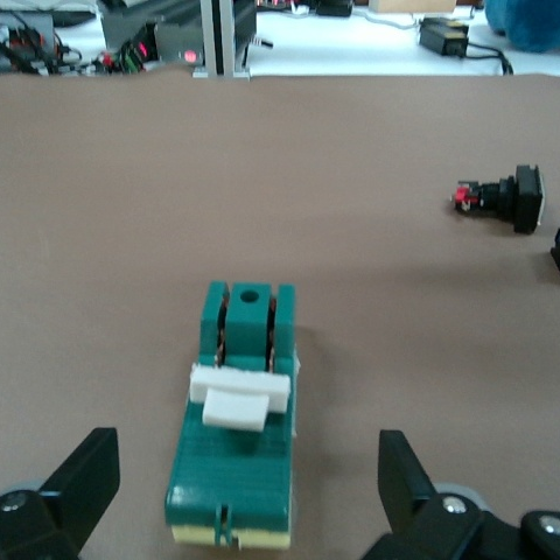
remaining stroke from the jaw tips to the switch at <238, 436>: 0.7 centimetres
